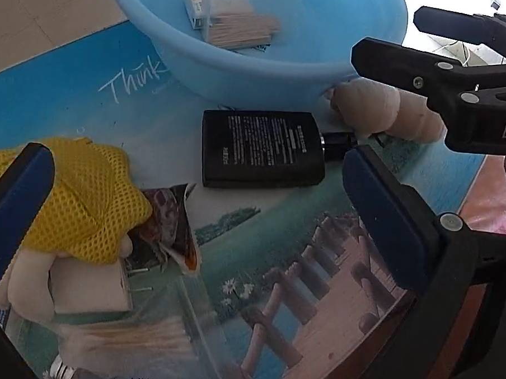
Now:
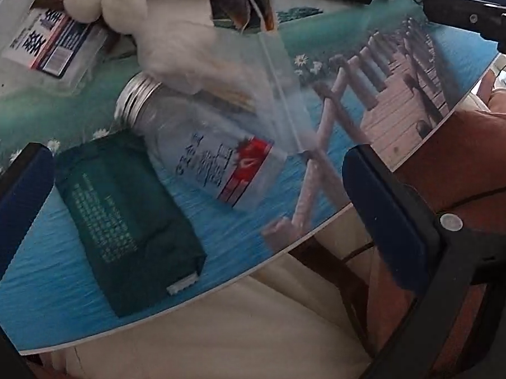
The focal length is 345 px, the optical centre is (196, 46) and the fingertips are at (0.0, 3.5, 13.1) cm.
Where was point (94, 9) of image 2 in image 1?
[5, 303]
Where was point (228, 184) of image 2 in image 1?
out of view
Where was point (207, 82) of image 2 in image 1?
[117, 373]
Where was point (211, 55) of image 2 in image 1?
[122, 334]
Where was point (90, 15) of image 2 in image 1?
[3, 305]
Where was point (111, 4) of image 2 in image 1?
[17, 306]
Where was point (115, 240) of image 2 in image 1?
out of view
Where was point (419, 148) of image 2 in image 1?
[359, 346]
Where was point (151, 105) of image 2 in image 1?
out of view
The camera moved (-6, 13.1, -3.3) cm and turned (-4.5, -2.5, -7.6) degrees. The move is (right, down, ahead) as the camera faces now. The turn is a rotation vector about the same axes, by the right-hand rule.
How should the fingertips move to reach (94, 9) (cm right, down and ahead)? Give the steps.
Match in image 1: (5, 303)
Lens distortion: too large to triangulate
Estimated depth ≈ 17.2 cm
Right of the camera ≈ -5.3 cm
Down from the camera ≈ -1.9 cm
From the fingertips = (right, down, depth) - fingertips = (-5.3, -1.9, 17.2) - (0.0, 3.5, 13.1) = (-5.3, -5.4, 4.1) cm
Is that point where the fingertips would close? no
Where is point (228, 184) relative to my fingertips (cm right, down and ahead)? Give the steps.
Match in image 1: out of view, so can't triangulate
Estimated depth ≈ 14.4 cm
Right of the camera ≈ 1.4 cm
Down from the camera ≈ 6.1 cm
From the fingertips = (right, down, depth) - fingertips = (1.4, 6.1, 14.4) - (0.0, 3.5, 13.1) = (1.4, 2.6, 1.3) cm
Is that point where the fingertips would close? no
